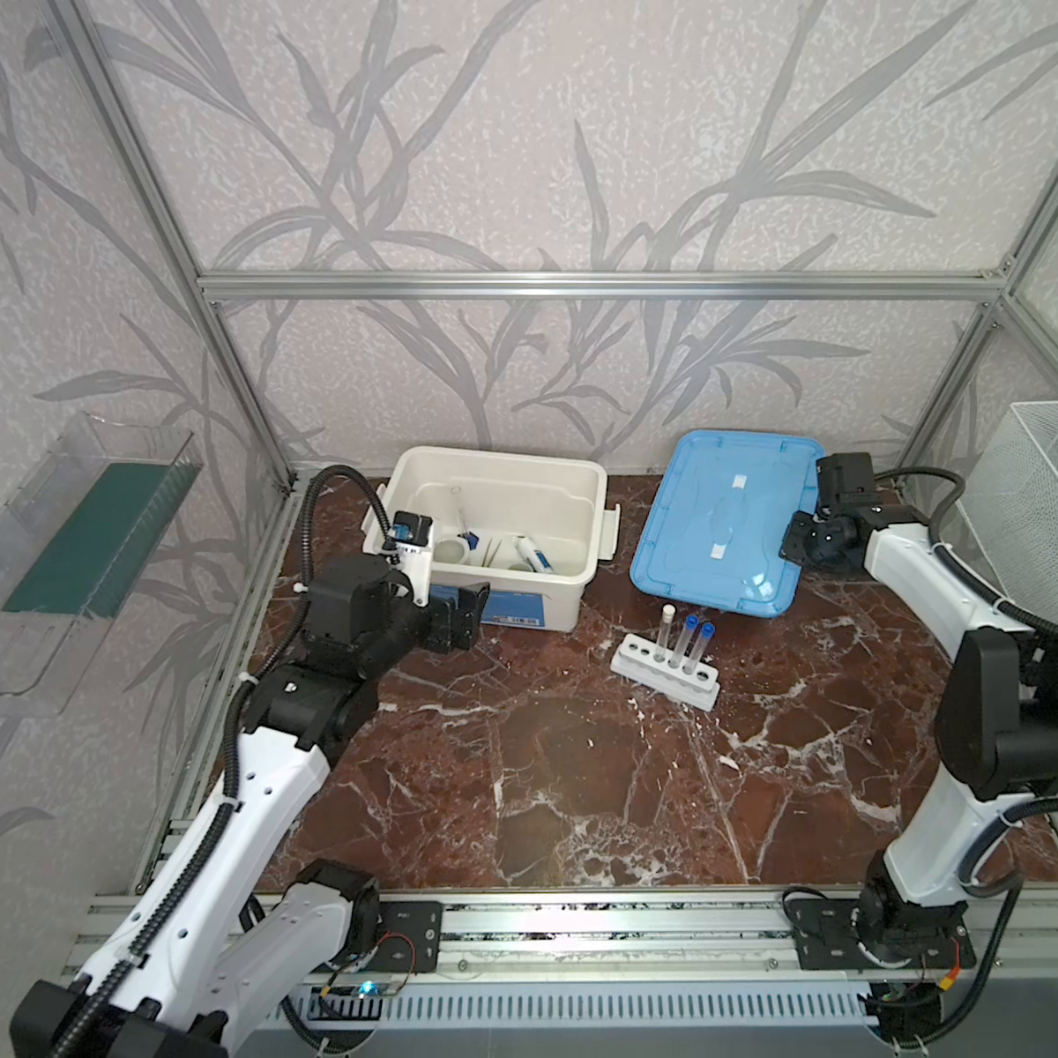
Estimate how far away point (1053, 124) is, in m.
0.83
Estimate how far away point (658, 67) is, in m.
0.78
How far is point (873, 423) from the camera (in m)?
1.22
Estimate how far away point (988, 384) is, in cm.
104.9
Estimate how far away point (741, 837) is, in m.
0.83
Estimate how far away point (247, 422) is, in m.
1.15
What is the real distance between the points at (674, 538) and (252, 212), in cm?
78.0
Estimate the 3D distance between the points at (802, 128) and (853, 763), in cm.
84.9
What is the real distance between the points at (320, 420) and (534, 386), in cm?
40.4
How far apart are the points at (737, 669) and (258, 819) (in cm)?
71.3
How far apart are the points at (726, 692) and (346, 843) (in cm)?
55.7
